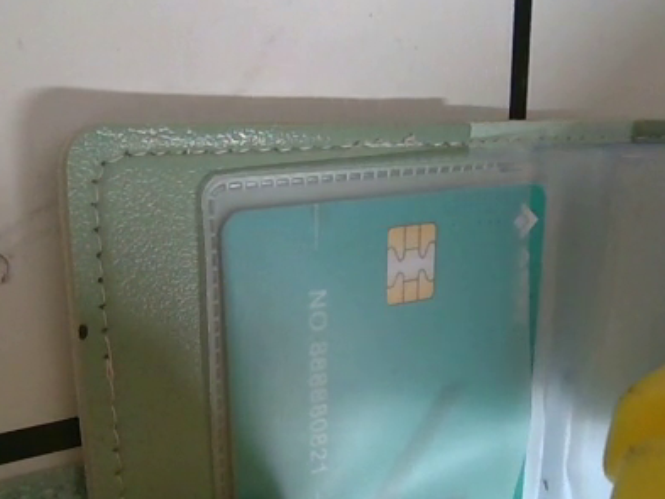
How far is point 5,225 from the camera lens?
71mm

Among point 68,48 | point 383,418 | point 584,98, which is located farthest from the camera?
point 584,98

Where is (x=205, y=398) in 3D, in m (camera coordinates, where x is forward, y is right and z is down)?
(0.083, -0.016, 0.019)

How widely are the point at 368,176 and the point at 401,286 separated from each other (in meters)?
0.017

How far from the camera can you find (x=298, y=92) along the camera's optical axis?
9.0 cm

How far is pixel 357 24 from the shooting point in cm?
9.3

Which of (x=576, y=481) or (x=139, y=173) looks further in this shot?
(x=576, y=481)

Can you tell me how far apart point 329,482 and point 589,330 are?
0.195 feet

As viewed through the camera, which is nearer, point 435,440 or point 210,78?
point 210,78

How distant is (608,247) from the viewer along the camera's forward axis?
0.413 ft

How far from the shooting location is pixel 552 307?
11.9 centimetres

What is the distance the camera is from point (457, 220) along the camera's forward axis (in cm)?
10.2

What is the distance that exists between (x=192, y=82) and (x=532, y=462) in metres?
0.088

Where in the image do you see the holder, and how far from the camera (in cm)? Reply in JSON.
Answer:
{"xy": [146, 315], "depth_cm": 7.8}

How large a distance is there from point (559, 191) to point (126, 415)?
7.8 centimetres

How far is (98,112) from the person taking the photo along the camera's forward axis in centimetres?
7.6

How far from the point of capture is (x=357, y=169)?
0.301ft

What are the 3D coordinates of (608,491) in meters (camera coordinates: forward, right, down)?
(0.135, 0.055, 0.049)

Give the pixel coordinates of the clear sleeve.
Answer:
[230, 195]
